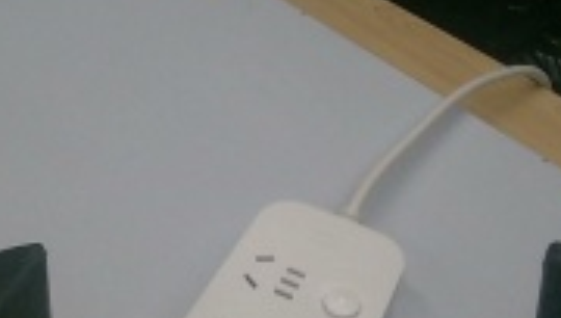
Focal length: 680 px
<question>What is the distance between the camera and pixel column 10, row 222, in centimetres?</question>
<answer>About 31.6 cm.</answer>
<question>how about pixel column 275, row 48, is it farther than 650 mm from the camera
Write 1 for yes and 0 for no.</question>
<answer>0</answer>
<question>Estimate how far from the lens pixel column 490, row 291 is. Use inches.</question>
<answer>About 12.7 in.</answer>
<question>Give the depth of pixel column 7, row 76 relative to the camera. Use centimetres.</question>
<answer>About 40.6 cm.</answer>
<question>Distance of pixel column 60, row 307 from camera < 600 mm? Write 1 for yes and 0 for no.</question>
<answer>1</answer>
